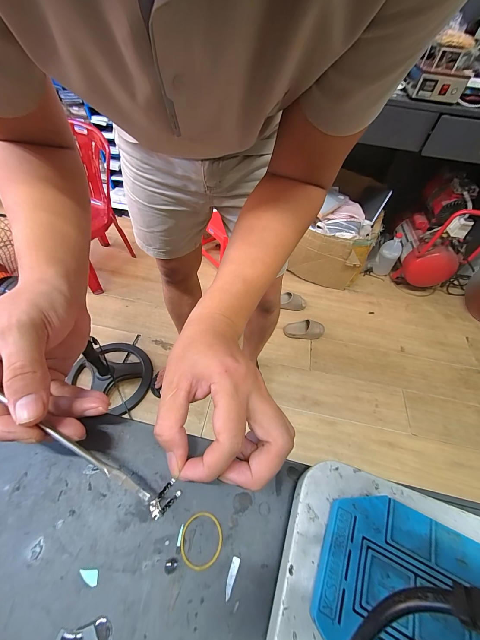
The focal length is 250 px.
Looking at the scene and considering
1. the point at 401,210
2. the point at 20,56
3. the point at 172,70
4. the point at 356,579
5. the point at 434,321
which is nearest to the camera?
the point at 356,579

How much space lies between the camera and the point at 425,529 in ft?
0.502

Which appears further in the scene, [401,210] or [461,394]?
[401,210]

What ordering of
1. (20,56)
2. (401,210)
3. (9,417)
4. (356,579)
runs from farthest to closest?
(401,210), (20,56), (9,417), (356,579)

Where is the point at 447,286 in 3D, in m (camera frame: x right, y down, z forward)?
(1.198, -0.193, 1.465)

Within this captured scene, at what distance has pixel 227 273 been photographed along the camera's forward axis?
278 mm

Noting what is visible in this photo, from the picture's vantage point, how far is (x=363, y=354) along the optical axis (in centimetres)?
118.6

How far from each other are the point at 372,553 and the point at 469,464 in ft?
3.854

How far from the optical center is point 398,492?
0.172 metres

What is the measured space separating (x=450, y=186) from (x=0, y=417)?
1727 mm

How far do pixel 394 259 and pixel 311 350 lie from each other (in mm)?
784

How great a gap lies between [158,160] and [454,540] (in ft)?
2.010

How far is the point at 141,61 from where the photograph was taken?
0.612ft

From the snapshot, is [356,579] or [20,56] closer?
[356,579]

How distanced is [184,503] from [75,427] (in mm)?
94

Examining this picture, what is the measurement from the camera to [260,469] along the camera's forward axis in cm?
17.4

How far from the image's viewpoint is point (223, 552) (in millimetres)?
168

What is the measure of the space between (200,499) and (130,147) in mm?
576

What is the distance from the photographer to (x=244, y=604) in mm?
153

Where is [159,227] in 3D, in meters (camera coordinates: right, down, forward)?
(-0.189, -0.217, 0.593)

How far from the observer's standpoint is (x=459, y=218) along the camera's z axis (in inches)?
45.61

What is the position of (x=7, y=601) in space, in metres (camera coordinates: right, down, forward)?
(-0.135, 0.164, 0.148)
